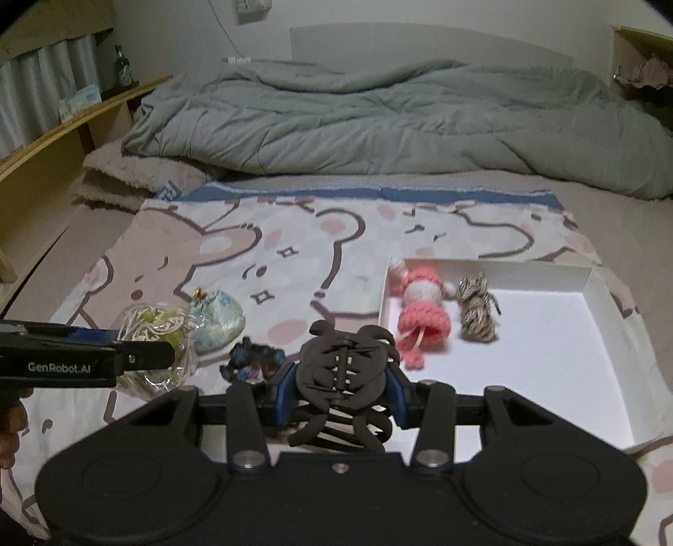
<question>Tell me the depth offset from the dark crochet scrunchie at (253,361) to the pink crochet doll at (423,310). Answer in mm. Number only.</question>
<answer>46</answer>
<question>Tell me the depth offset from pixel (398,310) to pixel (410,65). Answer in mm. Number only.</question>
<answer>464</answer>
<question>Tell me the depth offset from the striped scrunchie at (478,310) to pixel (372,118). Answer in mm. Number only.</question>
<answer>404</answer>
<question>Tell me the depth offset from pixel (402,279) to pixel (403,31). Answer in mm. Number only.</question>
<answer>461</answer>
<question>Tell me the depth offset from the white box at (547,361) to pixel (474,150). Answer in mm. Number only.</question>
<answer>371</answer>
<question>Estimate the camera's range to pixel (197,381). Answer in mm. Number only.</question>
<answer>340</answer>
